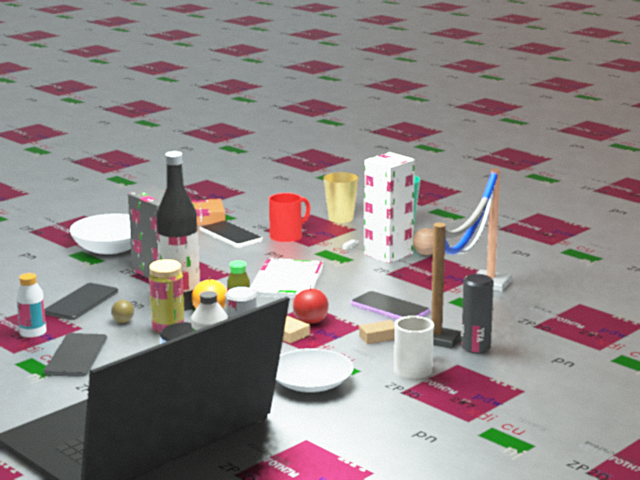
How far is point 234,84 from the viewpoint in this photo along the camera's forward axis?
416.6cm

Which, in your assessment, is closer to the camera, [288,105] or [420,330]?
[420,330]

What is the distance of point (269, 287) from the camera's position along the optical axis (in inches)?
102.02

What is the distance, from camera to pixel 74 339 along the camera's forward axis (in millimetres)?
2376

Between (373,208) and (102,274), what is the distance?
1.874ft

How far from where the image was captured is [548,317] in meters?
2.474

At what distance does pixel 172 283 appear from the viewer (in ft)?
7.793

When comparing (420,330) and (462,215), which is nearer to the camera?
(420,330)

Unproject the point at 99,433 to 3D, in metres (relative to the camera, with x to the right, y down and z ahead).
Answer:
(-0.307, 0.269, 1.836)

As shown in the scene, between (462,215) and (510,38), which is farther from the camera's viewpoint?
(510,38)

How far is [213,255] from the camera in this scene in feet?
9.129

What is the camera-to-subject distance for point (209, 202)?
3.012 metres

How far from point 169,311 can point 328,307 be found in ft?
0.965

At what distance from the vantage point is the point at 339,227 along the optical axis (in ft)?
9.638

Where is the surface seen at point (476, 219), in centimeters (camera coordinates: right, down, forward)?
(29.3, -3.8, 246.5)

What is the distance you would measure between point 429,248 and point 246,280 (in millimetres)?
479

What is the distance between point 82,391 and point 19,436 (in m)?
0.186
